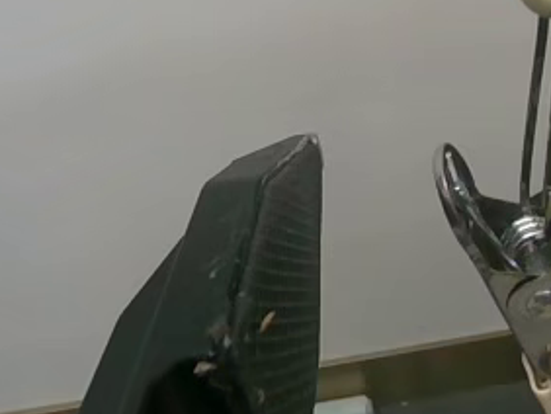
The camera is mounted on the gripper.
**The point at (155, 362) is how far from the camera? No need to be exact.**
approximately 3 inches

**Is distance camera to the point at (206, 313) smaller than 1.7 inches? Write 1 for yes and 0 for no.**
0

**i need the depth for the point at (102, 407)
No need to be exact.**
approximately 3 inches

